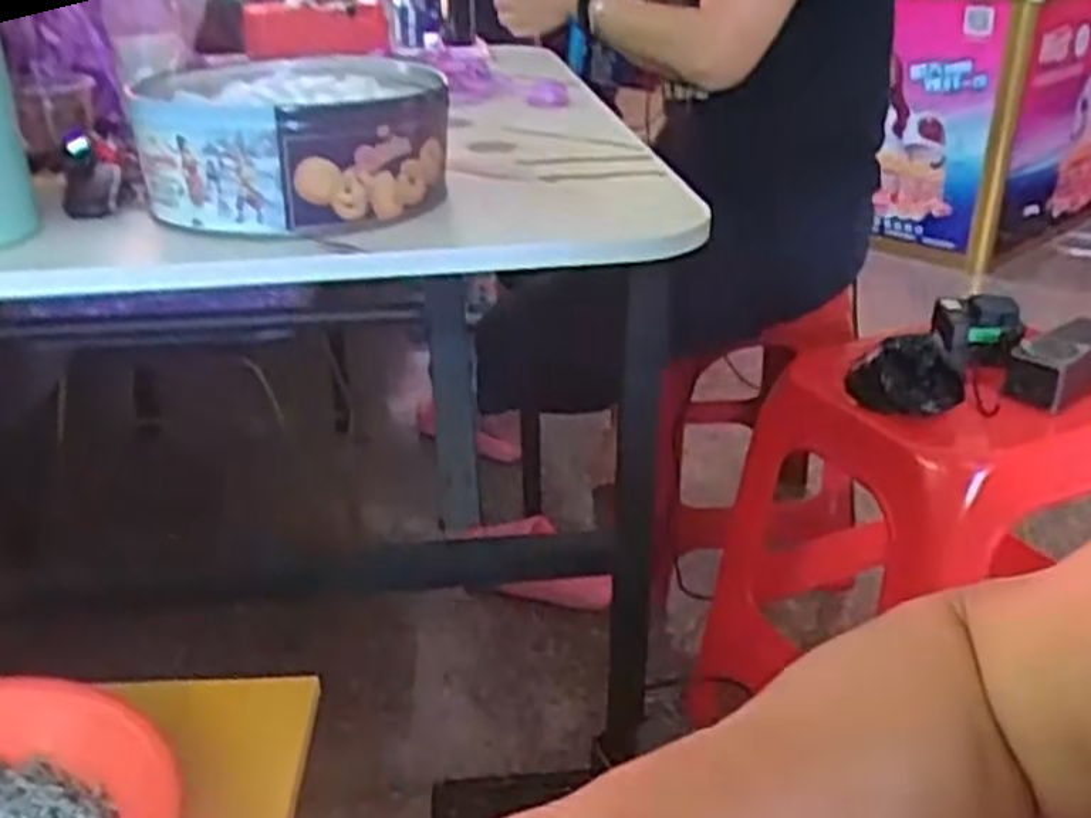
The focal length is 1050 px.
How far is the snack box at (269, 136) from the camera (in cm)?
69.3
